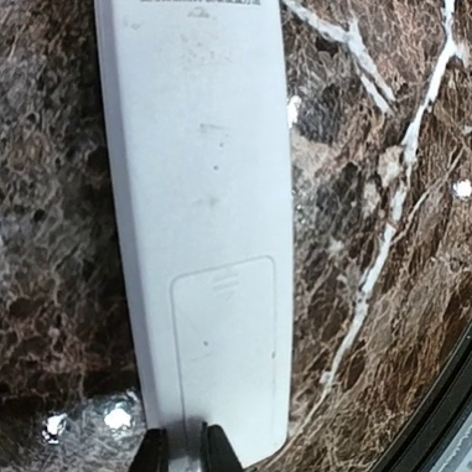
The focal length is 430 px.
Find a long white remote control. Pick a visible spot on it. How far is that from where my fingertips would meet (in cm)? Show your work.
Where the fingertips would meet: at (185, 443), depth ~ 9.2 cm
Long white remote control: at (190, 30), depth ~ 7.4 cm
Ahead = object depth - fingertip depth = 7.4 - 9.2 = -1.8 cm
Right of the fingertips ~ 0.0 cm
Down from the fingertips ~ -8.9 cm
Distance = sqrt(ahead**2 + right**2 + down**2) = sqrt((-1.8)**2 + 0.0**2 + (-8.9)**2) = 9.1 cm
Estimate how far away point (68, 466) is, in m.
0.106
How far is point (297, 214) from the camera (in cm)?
11.7
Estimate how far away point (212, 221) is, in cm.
8.3
